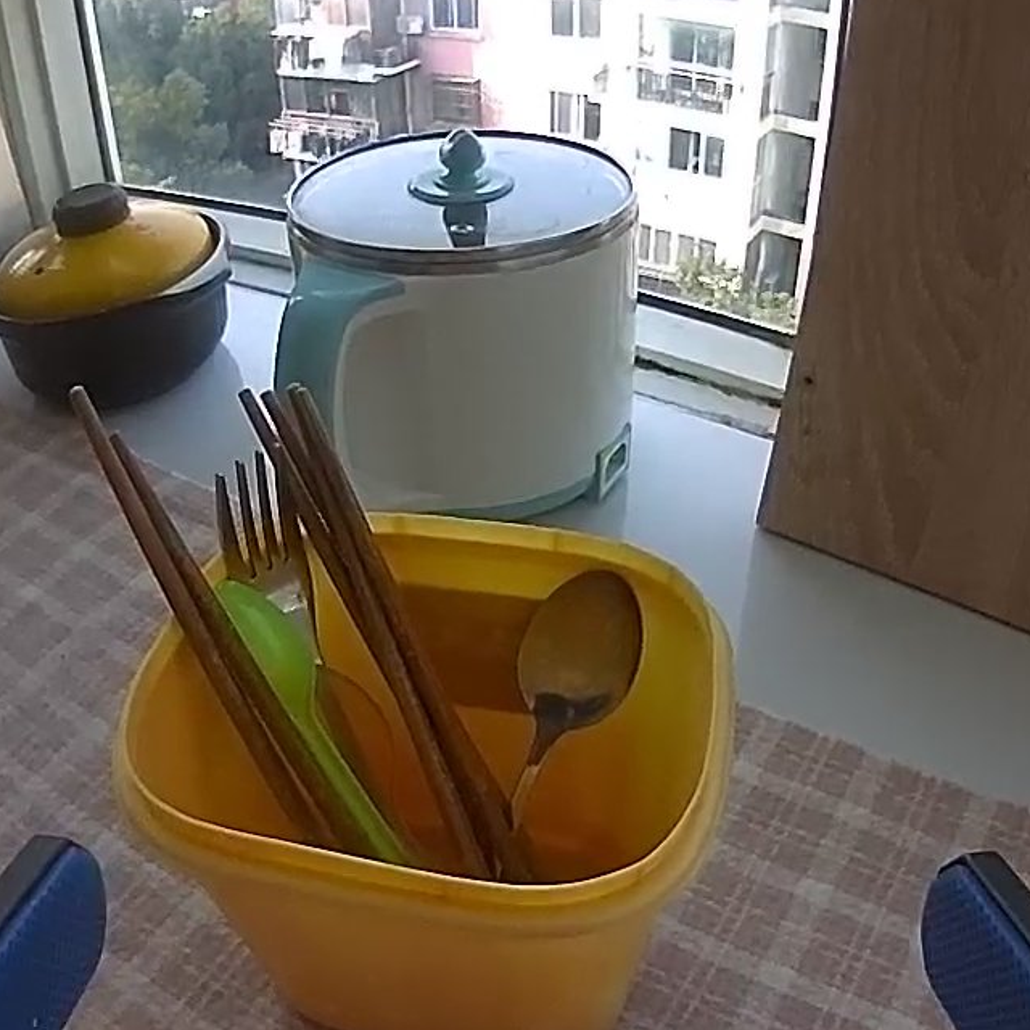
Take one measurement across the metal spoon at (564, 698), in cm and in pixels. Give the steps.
Real size ≈ 2.9 cm
Endpoints: (521, 697), (621, 701)
Apparent size = sqrt((621 - 521)^2 + (701 - 697)^2) = 100 px
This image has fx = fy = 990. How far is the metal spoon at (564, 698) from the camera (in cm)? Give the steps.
Distance from the camera = focal length * real size / apparent size = 990 * 2.9 / 100 = 28.7 cm
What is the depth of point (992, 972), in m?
0.086
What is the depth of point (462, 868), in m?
0.287
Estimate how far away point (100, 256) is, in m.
0.544
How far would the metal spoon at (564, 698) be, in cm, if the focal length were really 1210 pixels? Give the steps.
Distance from the camera = focal length * real size / apparent size = 1210 * 2.9 / 100 = 35.1 cm
